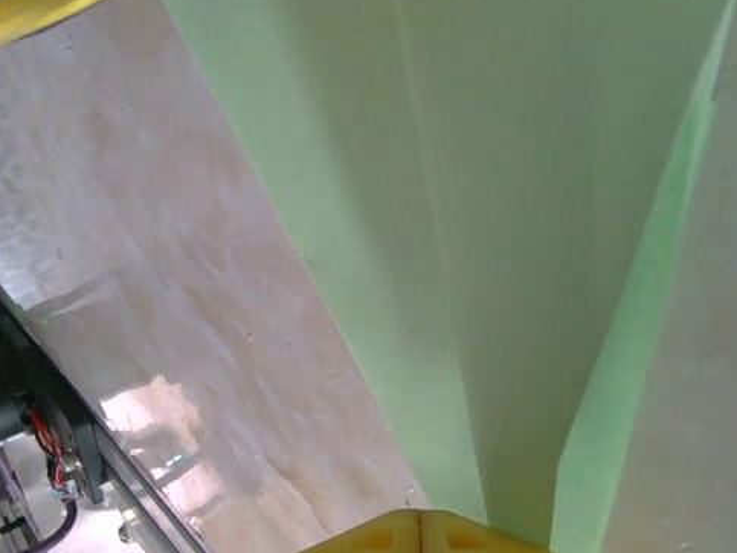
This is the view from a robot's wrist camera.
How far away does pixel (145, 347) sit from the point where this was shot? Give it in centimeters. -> Somewhere near 20.6 centimeters.
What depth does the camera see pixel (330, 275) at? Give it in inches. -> 4.4 inches, roughly.
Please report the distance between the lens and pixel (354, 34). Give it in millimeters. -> Somewhere near 87 millimeters.
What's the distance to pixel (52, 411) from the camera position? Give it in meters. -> Somewhere near 0.337 meters.
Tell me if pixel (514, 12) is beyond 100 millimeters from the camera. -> no
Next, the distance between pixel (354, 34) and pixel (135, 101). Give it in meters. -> 0.082 meters or so.
